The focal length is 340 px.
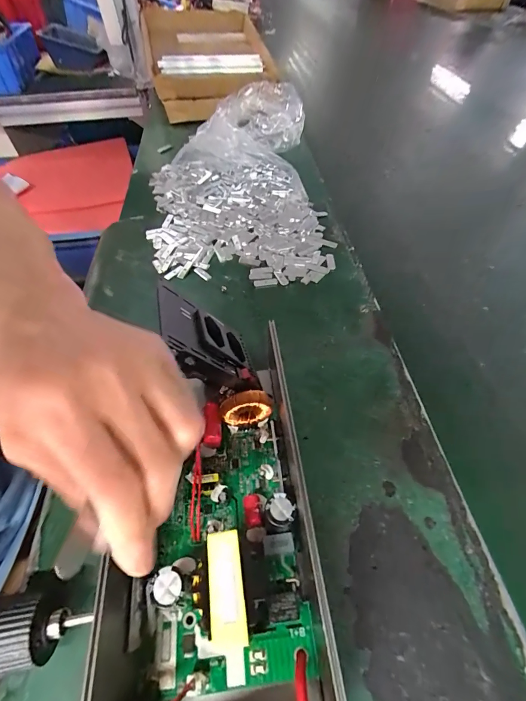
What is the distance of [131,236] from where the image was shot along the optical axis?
417mm

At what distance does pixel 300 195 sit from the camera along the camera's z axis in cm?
46.2

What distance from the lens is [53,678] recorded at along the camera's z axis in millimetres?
182

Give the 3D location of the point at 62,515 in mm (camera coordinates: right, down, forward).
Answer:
(-138, 113, 234)

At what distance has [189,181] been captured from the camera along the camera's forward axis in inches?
19.07

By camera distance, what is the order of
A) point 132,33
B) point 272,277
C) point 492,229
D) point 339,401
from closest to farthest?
1. point 339,401
2. point 272,277
3. point 132,33
4. point 492,229

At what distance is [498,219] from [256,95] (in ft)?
3.383

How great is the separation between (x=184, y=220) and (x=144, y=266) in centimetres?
9.0

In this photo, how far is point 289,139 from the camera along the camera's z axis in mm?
565

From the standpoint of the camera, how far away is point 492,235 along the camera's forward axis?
4.077ft

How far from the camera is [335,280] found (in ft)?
1.197

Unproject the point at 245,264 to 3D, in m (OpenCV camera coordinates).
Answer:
(-0.019, -0.096, 0.383)

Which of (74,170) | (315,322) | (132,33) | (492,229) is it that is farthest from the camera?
(492,229)

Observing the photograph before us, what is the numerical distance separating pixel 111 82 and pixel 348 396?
38.22 inches

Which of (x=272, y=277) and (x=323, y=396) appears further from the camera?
(x=272, y=277)

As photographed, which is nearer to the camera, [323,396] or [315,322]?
[323,396]

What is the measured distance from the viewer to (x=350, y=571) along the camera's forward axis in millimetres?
204

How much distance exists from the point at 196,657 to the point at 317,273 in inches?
12.65

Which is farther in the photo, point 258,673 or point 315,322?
point 315,322

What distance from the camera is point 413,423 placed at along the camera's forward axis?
0.849ft

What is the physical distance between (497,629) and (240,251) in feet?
1.222

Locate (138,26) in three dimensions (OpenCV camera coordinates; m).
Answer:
(-0.235, -0.614, 0.645)

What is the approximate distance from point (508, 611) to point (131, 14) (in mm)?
972
